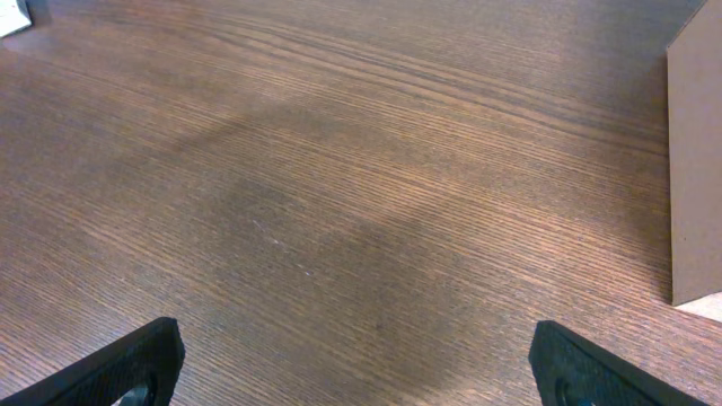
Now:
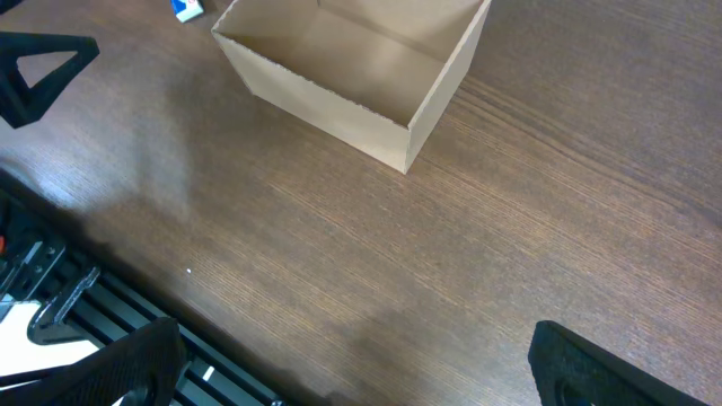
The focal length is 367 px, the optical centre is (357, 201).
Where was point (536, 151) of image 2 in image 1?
[507, 127]
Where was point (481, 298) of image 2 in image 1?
[470, 384]
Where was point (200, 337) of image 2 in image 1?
out of view
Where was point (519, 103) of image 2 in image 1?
[467, 72]
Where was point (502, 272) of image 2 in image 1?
[500, 325]
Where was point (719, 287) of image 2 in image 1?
out of view
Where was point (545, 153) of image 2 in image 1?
[522, 128]
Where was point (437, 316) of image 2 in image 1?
out of view
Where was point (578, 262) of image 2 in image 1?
[629, 286]
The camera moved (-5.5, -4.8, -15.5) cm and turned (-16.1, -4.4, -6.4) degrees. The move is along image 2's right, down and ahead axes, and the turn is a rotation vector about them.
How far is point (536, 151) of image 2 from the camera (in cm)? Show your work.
Same point in image 1: (507, 127)
Lens distortion: small
Corrected for the turn = (507, 127) rotated by (16.1, 4.4, 6.4) degrees = (573, 27)
Disparity in y = 27 - 151 = -124 px
Pixels from centre = 27 - 201 = -174 px
Depth = (focal length × move down - pixels from centre × move ahead) / disparity = (367 × (-4.8) - (-174) × (-15.5)) / (-124) = (-1761.6 - 2697) / (-124) = -4458.6 / (-124) = 36.0 cm
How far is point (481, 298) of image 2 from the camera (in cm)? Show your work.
Same point in image 1: (470, 384)
Lens distortion: small
Corrected for the turn = (470, 384) rotated by (16.1, 4.4, 6.4) degrees = (475, 283)
Disparity in y = 283 - 298 = -15 px
Pixels from centre = 283 - 201 = 82 px
Depth = (focal length × move down - pixels from centre × move ahead) / disparity = (367 × (-4.8) - 82 × (-15.5)) / (-15) = (-1761.6 - (-1271)) / (-15) = -490.6 / (-15) = 32.7 cm
